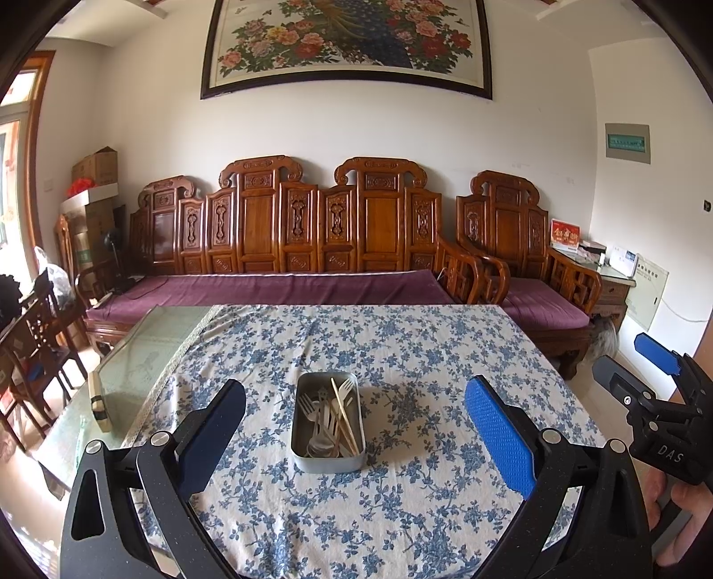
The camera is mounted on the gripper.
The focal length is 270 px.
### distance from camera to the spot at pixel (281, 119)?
Depth: 128 cm.

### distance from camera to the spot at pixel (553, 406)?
Depth: 49 cm.

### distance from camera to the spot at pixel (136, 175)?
Depth: 132 cm.

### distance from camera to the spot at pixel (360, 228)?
Depth: 148 cm.

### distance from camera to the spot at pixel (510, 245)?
Depth: 150 cm.

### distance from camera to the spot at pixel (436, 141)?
Depth: 135 cm.

